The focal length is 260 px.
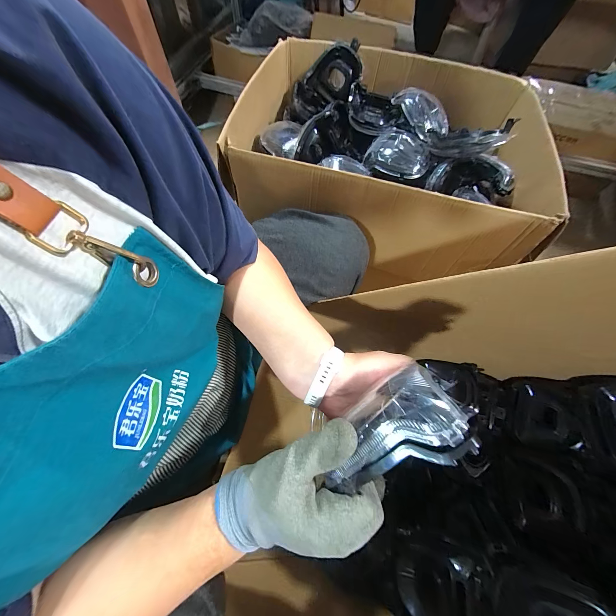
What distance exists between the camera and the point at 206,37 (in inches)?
43.70

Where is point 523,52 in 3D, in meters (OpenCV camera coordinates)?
(1.028, -1.218, 1.246)

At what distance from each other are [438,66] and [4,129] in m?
0.855

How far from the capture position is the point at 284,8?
1036mm

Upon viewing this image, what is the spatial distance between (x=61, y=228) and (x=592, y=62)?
2.067m

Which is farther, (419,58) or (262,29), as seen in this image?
(262,29)

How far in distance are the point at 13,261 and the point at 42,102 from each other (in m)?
0.080

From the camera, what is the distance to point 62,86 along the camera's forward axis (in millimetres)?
124

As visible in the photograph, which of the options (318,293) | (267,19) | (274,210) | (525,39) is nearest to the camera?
(318,293)

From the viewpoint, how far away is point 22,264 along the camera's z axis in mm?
138

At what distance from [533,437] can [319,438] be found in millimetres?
473

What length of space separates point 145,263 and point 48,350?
77 millimetres

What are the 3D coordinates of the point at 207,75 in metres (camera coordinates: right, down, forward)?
(-0.440, -1.019, 1.142)

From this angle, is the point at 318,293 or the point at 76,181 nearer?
the point at 76,181

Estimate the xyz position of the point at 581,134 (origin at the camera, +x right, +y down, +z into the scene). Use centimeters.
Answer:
(101.4, -64.3, 96.7)

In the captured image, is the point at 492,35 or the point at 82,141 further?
the point at 492,35

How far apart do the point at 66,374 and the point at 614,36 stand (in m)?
2.089

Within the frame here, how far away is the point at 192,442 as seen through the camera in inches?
12.99

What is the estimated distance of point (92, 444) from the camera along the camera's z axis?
19.2 centimetres

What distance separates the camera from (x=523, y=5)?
110.6 cm

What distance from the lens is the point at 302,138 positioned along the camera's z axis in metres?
0.571

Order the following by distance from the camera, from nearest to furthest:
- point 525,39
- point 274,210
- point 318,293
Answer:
point 318,293
point 274,210
point 525,39

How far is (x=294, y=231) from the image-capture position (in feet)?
1.525
